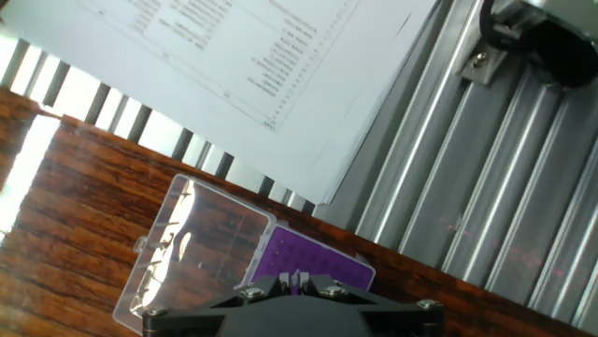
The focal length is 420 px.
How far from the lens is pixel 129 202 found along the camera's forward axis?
35.7 cm

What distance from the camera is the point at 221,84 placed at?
35.8cm

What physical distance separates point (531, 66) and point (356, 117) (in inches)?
6.03

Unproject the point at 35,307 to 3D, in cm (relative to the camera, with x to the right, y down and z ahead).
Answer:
(-22.5, 12.0, 35.6)

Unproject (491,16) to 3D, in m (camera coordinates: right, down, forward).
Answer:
(0.145, -0.113, 0.324)

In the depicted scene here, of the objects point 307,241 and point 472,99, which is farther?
point 472,99

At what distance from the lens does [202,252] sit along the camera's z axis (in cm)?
35.4

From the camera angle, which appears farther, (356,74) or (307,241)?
(356,74)

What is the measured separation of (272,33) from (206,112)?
0.09 meters

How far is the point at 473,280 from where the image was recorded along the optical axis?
35.4 cm

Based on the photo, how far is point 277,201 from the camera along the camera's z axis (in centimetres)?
35.8

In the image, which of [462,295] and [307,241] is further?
[462,295]

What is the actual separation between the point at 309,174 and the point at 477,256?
157 mm

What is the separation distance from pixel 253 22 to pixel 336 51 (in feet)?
0.24

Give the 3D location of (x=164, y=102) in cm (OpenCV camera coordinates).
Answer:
(-11.6, -5.2, 35.8)

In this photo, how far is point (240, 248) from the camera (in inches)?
13.94

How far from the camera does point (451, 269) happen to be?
0.35m

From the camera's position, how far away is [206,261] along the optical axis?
354 millimetres

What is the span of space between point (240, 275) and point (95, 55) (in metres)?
0.22

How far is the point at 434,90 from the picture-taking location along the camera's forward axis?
35.8 centimetres

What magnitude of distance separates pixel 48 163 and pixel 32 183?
2.2cm
